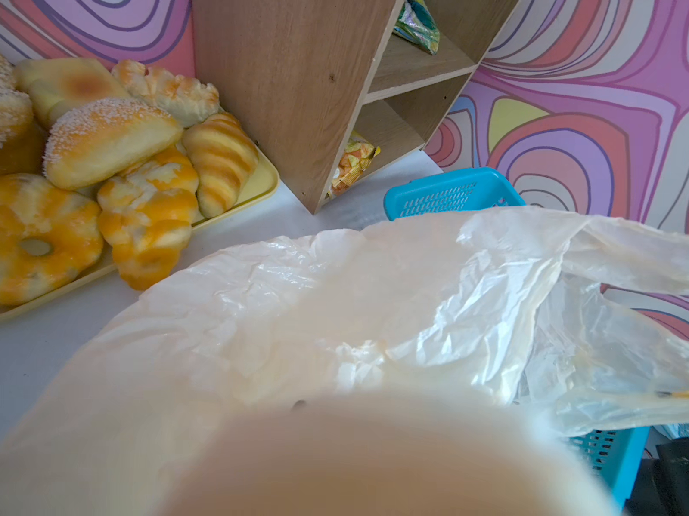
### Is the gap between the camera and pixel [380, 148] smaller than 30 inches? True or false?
true

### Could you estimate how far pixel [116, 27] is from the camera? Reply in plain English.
Maybe 13.8 inches.

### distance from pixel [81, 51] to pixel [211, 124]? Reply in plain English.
Approximately 6.0 inches.

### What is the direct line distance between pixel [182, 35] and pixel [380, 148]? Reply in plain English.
Best guess: 11.9 inches.

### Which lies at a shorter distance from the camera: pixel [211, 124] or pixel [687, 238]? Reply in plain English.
It's pixel [687, 238].

